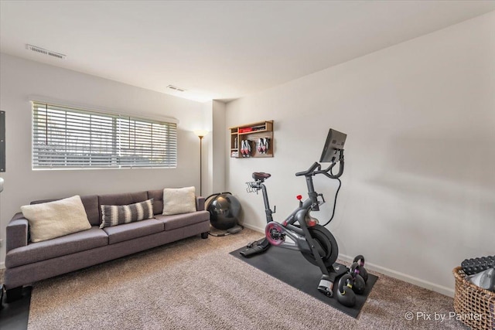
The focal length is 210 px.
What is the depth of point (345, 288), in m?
1.863
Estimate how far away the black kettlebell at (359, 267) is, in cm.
220.9
